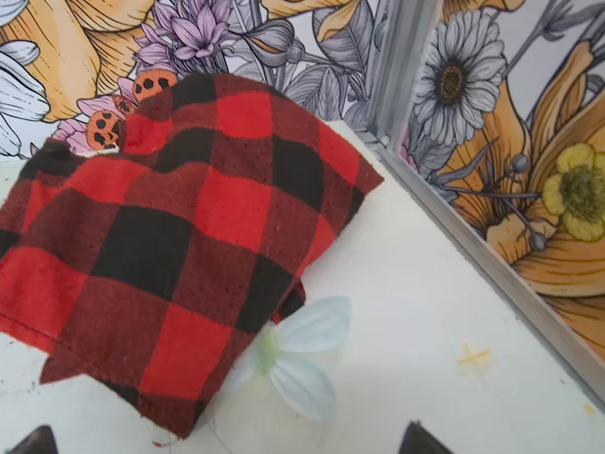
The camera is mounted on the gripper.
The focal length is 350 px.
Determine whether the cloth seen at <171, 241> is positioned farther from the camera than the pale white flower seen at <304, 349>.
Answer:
no
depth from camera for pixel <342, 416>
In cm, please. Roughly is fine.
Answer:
About 19 centimetres.
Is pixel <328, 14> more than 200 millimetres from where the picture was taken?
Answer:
yes
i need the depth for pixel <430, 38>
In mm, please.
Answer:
416 millimetres.
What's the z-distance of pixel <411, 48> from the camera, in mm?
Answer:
Roughly 434 millimetres.
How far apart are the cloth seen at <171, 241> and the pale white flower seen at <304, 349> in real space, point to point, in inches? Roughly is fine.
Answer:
About 4 inches.
